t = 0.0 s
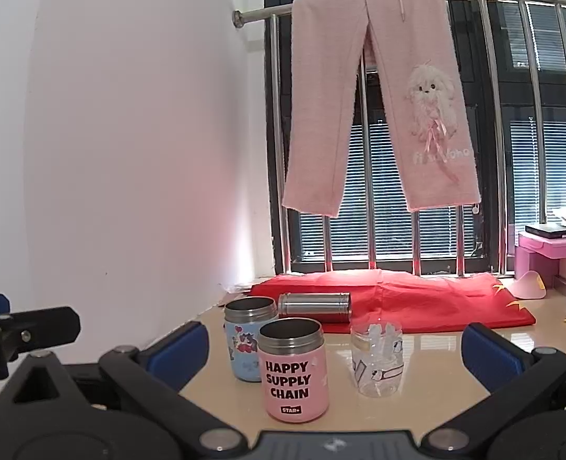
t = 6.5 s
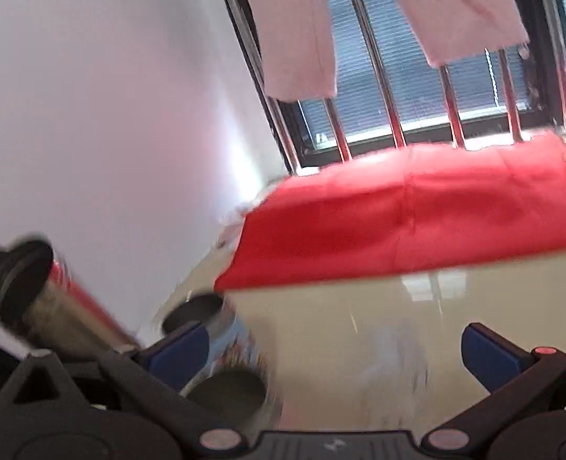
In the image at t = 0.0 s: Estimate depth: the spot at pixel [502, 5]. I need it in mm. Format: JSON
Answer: {"value_mm": 956}
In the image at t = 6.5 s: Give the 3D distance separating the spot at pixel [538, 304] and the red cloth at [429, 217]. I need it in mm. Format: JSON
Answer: {"value_mm": 244}
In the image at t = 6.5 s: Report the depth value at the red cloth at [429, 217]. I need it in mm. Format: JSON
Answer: {"value_mm": 561}
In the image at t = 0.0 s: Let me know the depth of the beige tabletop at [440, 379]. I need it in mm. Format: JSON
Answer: {"value_mm": 492}
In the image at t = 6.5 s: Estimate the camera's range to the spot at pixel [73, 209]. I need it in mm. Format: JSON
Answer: {"value_mm": 542}
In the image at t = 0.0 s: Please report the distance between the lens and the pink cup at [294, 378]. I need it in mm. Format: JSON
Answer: {"value_mm": 411}
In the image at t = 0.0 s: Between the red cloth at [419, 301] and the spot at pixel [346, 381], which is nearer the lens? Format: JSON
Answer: {"value": "spot at pixel [346, 381]"}
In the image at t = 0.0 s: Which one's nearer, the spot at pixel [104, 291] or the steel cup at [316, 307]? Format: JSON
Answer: {"value": "spot at pixel [104, 291]"}
